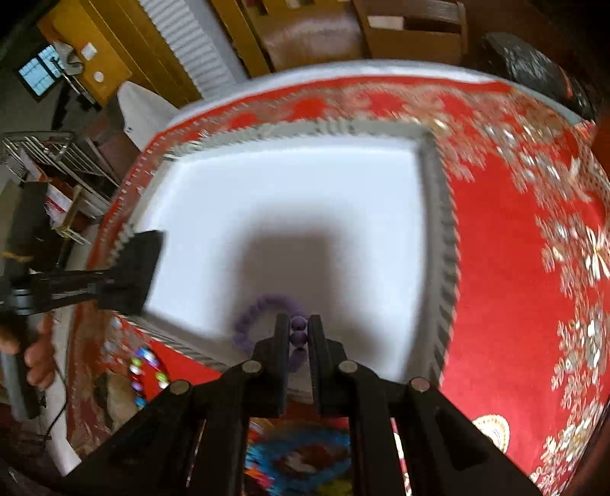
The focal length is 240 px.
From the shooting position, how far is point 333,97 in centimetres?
27.8

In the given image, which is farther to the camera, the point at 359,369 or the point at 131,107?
the point at 131,107

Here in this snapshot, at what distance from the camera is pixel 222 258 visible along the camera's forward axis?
20.8 centimetres

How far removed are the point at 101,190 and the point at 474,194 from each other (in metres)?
2.61

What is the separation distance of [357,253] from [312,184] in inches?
3.25

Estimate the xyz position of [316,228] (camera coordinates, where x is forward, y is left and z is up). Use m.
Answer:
(0.191, -0.018, 0.027)

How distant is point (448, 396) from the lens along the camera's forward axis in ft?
0.37

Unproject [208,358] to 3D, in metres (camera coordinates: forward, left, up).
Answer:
(0.166, 0.069, -0.078)

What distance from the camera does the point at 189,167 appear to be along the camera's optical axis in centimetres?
29.1

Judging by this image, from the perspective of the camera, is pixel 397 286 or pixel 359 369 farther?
pixel 397 286

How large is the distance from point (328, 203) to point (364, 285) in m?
0.08

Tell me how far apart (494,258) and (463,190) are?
6.9 cm

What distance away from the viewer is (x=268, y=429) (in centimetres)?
13.8

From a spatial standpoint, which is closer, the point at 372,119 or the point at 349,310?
the point at 349,310

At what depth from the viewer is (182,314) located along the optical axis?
0.645 ft

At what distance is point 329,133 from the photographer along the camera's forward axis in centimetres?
21.0

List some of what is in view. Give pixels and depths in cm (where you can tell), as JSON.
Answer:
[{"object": "white-lined striped box", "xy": [444, 237], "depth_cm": 13.9}, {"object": "purple bead bracelet", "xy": [259, 309]}]

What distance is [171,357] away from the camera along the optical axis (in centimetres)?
18.5
